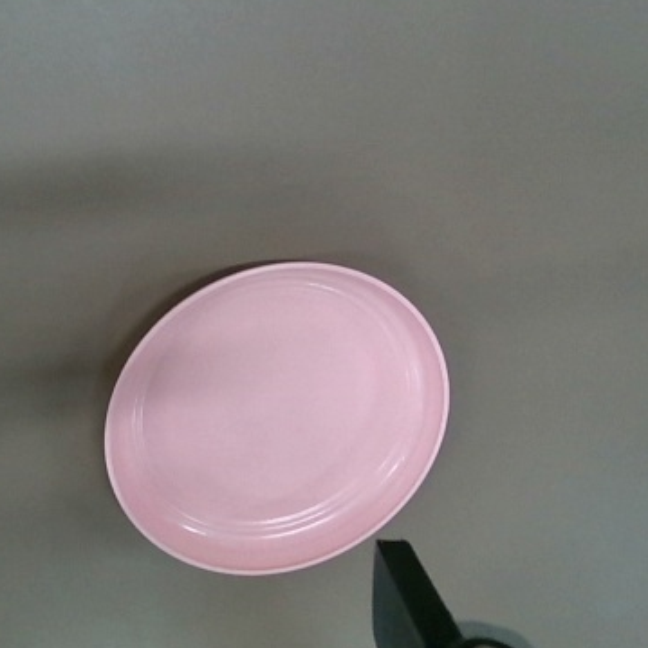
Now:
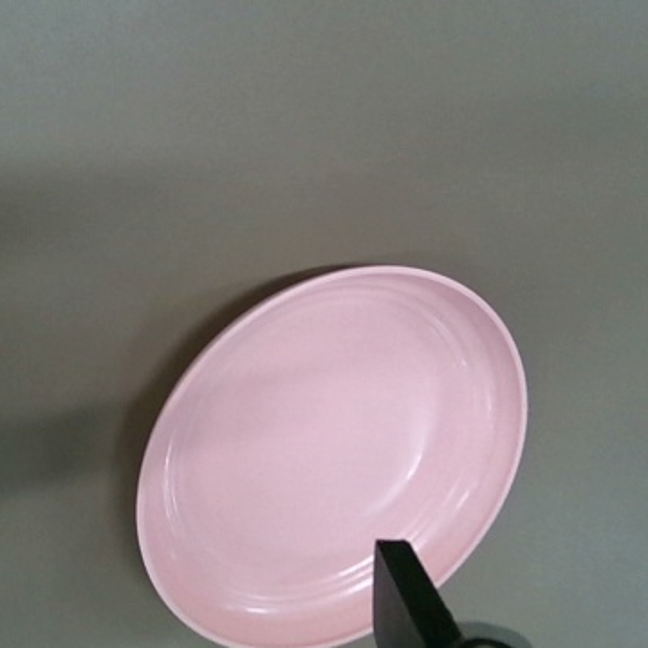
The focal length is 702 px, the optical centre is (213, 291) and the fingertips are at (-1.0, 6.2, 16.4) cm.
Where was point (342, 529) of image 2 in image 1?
[290, 480]
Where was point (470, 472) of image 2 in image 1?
[402, 443]
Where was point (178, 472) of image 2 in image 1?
[144, 417]
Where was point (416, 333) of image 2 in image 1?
[354, 320]
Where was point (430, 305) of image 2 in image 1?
[364, 299]
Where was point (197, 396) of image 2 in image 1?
[159, 357]
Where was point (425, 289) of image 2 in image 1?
[356, 285]
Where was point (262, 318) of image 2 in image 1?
[212, 298]
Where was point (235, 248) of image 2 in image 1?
[193, 240]
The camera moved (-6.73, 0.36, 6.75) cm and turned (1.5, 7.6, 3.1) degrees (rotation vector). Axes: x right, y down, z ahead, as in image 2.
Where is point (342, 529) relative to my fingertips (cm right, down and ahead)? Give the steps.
Same point in image 1: (290, 480)
Lens distortion: small
With the camera's turn undone = (290, 480) rotated by (-1.5, -7.6, -3.1) degrees = (207, 497)
Parallax in x = 207 - 342 = -135 px
Pixels from centre = 207 - 213 = -6 px
Depth = (focal length * move right - pixels from centre * move ahead) / parallax = (702 * (-6.73) - (-6) * 6.75) / (-135) = (-4724.46 - (-40.5)) / (-135) = -4683.96 / (-135) = 34.7 cm
Right of the camera = (x - centre x) * depth / focal length = (342 - 213) * 34.7 / 702 = 6.4 cm
Down from the camera = (y - centre y) * depth / focal length = (529 - 291) * 34.7 / 702 = 11.8 cm
From the fingertips = (right, down, depth) - fingertips = (6.4, 11.8, 34.7) - (-1.0, 6.2, 16.4) = (7.4, 5.6, 18.3) cm
Is that point where the fingertips would close? no
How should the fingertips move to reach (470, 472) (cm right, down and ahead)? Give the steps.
Same point in image 1: (402, 443)
Lens distortion: small
With the camera's turn undone = (402, 443) rotated by (-1.5, -7.6, -3.1) degrees = (314, 450)
Parallax in x = 314 - 470 = -156 px
Pixels from centre = 314 - 213 = 101 px
Depth = (focal length * move right - pixels from centre * move ahead) / parallax = (702 * (-6.73) - 101 * 6.75) / (-156) = (-4724.46 - 681.75) / (-156) = -5406.21 / (-156) = 34.7 cm
Right of the camera = (x - centre x) * depth / focal length = (470 - 213) * 34.7 / 702 = 12.7 cm
Down from the camera = (y - centre y) * depth / focal length = (472 - 291) * 34.7 / 702 = 8.9 cm
From the fingertips = (right, down, depth) - fingertips = (12.7, 8.9, 34.7) - (-1.0, 6.2, 16.4) = (13.7, 2.7, 18.3) cm
Is that point where the fingertips would close? no
